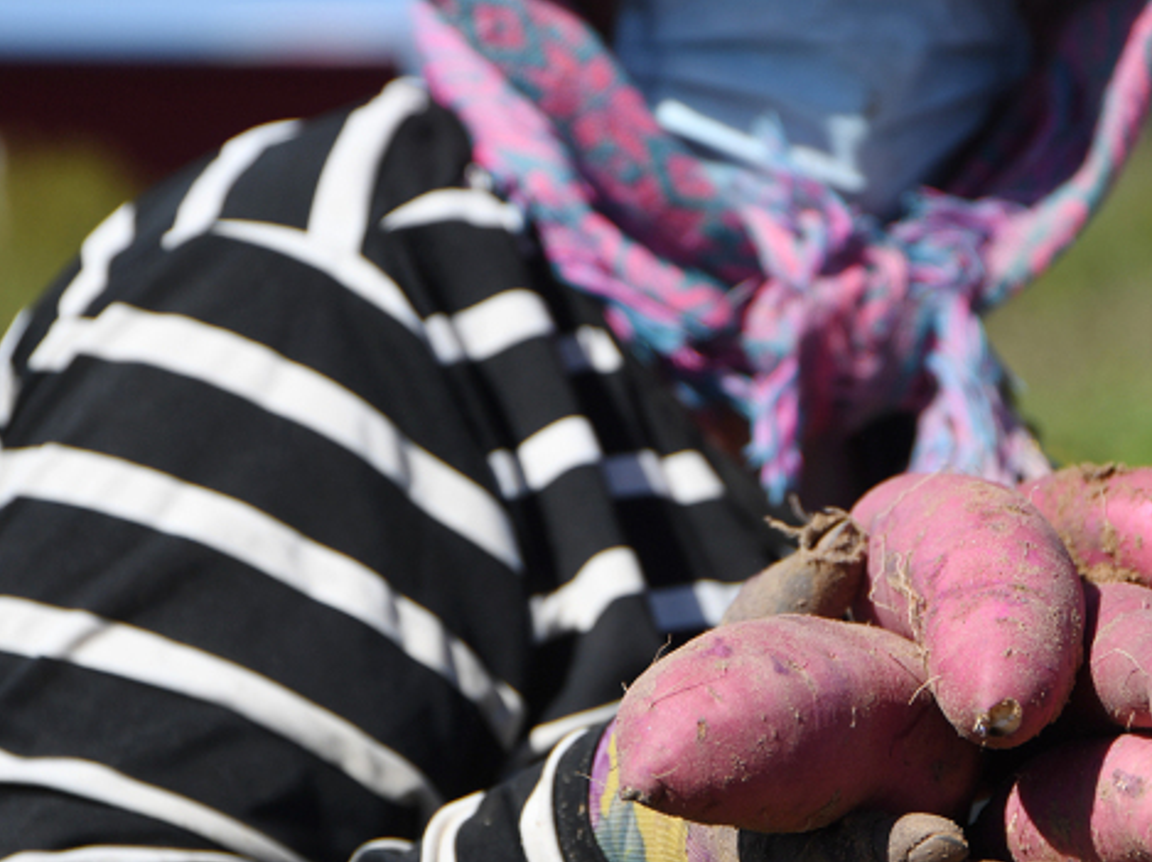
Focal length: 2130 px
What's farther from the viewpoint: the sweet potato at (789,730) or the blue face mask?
blue face mask
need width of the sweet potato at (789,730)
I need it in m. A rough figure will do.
0.05
